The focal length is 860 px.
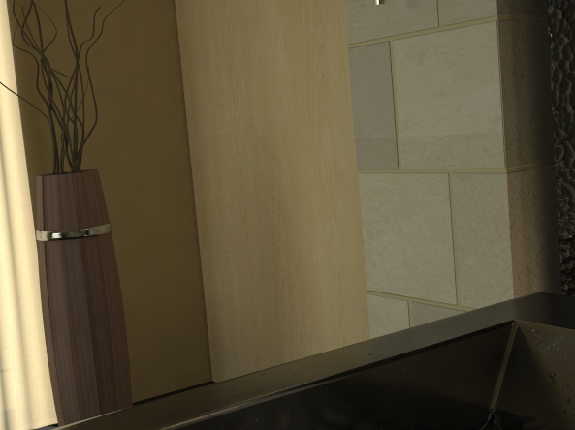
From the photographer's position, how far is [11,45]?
299 cm

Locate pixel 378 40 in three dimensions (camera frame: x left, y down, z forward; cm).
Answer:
(-21, -41, 206)

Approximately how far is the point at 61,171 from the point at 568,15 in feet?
4.68

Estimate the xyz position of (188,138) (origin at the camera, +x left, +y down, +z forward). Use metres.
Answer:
(0.40, -0.31, 3.48)

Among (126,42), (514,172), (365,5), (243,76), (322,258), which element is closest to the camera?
(514,172)

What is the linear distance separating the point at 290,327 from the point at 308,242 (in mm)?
354

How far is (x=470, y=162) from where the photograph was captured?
1885mm

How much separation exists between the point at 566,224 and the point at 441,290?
37 centimetres

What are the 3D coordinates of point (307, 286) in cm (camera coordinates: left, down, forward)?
(-7, 24, 297)

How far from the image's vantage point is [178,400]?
1037 millimetres

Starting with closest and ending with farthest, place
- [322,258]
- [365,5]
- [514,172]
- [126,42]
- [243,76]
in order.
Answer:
1. [514,172]
2. [365,5]
3. [322,258]
4. [243,76]
5. [126,42]

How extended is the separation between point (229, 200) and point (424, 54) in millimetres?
1479

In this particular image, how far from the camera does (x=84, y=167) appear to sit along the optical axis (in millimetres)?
3220

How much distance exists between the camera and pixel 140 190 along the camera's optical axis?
11.0 feet

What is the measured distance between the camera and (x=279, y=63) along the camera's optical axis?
292 cm

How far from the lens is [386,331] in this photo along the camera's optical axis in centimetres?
218

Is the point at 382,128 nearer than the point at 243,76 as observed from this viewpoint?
Yes

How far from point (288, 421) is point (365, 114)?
3.94 feet

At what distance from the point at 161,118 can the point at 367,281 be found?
4.90 feet

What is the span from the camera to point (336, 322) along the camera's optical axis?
9.40ft

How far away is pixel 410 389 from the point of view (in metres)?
1.17

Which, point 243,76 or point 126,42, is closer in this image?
point 243,76

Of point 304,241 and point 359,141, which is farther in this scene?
point 304,241
